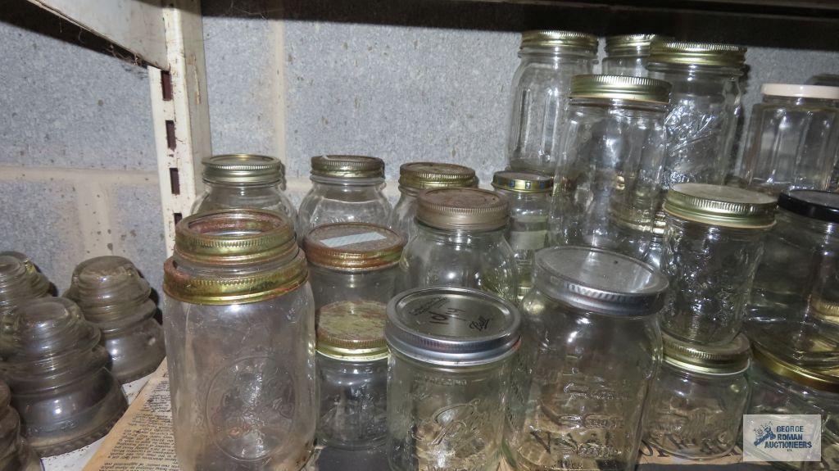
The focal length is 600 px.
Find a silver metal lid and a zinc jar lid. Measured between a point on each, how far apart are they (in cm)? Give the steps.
Silver metal lid: pixel (451, 327), depth ≈ 38.4 cm
Zinc jar lid: pixel (599, 281), depth ≈ 40.0 cm
Gap across the image ≈ 10.4 cm
Depth gap = 40.0 − 38.4 = 1.6 cm
Straight-line distance = √(gap across the image² + depth gap²) = √(10.4² + 1.6²) = 10.5 cm
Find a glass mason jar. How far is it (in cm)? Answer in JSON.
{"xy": [610, 165], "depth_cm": 50.1}
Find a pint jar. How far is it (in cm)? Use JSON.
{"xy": [711, 259], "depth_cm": 45.7}
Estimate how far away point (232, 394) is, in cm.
41.0
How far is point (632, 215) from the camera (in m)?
0.49
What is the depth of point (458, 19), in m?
0.59
